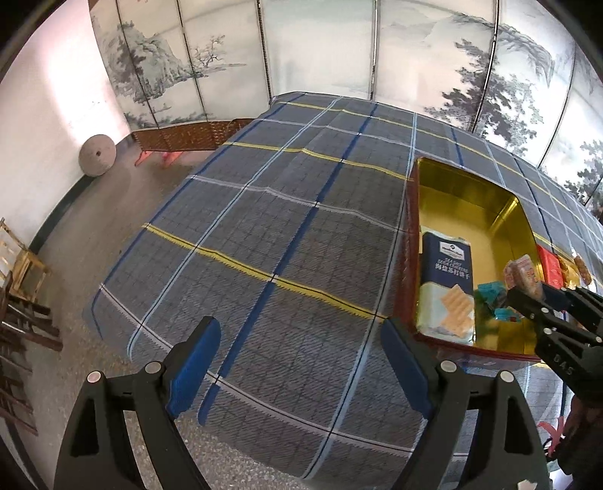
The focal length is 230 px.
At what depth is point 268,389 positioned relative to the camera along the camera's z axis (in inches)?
6.52

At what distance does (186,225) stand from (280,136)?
24.3cm

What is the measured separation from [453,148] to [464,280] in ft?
1.179

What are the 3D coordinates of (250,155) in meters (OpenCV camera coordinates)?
(-0.084, -0.167, 0.355)

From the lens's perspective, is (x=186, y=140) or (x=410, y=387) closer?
(x=410, y=387)

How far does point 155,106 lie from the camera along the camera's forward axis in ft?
3.815

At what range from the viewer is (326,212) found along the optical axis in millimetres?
271

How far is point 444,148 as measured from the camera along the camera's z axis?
0.367 metres

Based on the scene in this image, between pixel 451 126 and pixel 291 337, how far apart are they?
0.628 meters

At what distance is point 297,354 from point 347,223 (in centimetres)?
15.2

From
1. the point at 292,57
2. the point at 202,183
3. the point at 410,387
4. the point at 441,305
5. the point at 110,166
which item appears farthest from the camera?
the point at 110,166

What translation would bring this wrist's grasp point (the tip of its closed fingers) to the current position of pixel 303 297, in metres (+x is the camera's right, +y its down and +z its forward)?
(0.003, 0.003, 0.081)

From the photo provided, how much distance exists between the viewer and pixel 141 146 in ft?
5.101

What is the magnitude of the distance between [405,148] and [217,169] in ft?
1.083

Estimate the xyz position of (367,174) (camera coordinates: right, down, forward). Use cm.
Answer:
(9.7, -11.9, 31.2)

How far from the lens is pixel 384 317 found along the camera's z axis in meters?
0.197

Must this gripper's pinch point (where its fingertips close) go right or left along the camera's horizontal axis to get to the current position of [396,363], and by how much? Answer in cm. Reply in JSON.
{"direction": "right", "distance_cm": 4.1}

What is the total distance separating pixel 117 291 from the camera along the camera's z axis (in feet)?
0.721

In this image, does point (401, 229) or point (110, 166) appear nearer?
point (401, 229)

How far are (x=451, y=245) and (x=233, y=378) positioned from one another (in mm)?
234

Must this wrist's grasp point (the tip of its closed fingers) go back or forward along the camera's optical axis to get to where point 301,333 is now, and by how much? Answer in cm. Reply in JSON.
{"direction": "forward", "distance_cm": 6.2}

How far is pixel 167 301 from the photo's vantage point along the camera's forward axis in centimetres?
21.4

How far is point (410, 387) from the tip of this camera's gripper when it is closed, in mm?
75

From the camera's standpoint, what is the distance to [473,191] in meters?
0.256

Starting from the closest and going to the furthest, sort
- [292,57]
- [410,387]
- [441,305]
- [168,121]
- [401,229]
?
[410,387] → [441,305] → [401,229] → [292,57] → [168,121]

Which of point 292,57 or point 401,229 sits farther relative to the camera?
point 292,57

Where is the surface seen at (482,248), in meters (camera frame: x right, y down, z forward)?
(0.234, -0.010, 0.232)
